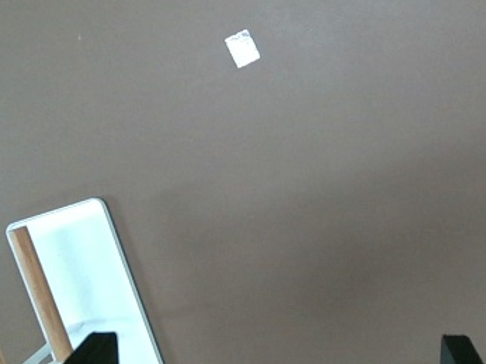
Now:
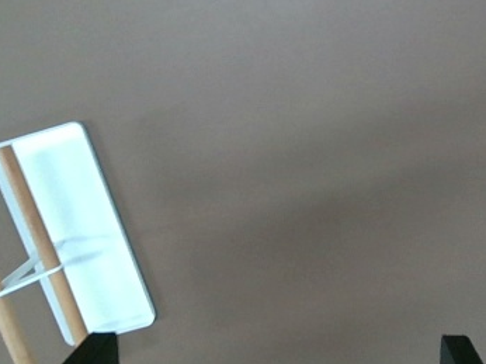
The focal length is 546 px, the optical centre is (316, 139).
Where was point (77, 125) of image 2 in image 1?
[97, 201]
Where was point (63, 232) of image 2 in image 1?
[81, 315]
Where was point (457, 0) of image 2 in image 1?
out of view
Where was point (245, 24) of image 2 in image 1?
[270, 93]
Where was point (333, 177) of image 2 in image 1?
[366, 253]
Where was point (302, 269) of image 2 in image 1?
[335, 354]
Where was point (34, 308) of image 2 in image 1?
out of view
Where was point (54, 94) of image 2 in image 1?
[74, 169]
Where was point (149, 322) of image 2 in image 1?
out of view
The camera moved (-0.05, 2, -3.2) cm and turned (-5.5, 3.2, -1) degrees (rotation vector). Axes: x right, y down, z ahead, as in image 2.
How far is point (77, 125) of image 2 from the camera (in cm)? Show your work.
In image 1: (97, 201)
Lens distortion: small
Corrected for the turn = (97, 201) rotated by (5.5, -3.2, 1) degrees = (62, 145)
Disparity in y = 145 - 125 = 20 px
Pixels from centre = 145 - 139 = 6 px
Depth = (focal length * move down - pixels from centre * move ahead) / disparity = (546 * 2 - 6 * (-3.2)) / 20 = (1092 - (-19.2)) / 20 = 1111.2 / 20 = 55.6 cm
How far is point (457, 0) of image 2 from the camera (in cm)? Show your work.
In image 1: out of view, so can't triangulate
Estimated depth ≈ 54.1 cm
